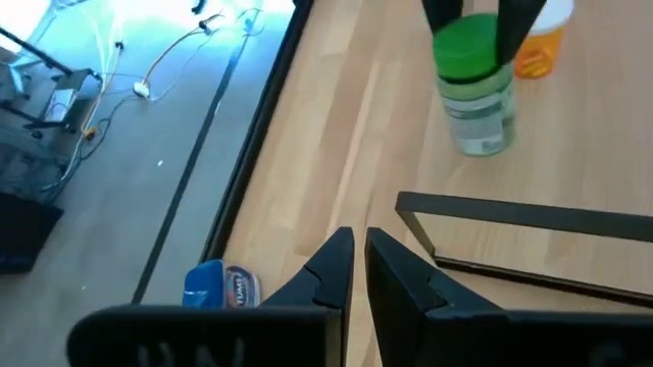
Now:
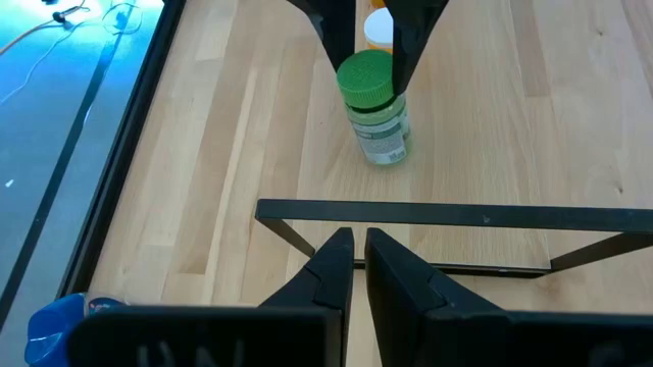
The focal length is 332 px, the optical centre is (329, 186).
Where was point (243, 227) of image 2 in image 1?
[358, 216]
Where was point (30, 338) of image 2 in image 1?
[185, 291]
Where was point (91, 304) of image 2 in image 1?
[228, 270]
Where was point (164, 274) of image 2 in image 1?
[285, 253]
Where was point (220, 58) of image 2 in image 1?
[344, 52]
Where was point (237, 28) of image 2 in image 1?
[361, 22]
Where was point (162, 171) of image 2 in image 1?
[287, 159]
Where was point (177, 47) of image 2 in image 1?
[304, 43]
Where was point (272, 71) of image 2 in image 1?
[395, 64]
